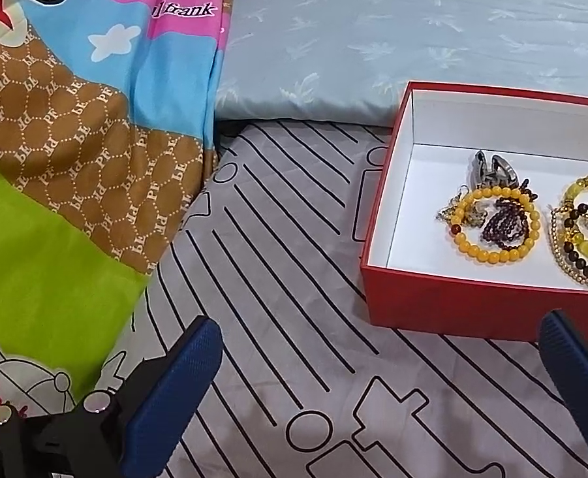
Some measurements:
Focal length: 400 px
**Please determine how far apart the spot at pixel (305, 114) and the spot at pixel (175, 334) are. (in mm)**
225 millimetres.

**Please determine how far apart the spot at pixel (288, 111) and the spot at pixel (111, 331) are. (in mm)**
253 millimetres.

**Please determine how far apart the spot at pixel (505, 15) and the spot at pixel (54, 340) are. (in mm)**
590 millimetres.

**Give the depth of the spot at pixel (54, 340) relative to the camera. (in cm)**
25.3 centimetres.

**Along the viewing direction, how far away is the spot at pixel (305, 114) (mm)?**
363 millimetres.

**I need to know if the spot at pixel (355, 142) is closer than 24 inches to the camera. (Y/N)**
Y.

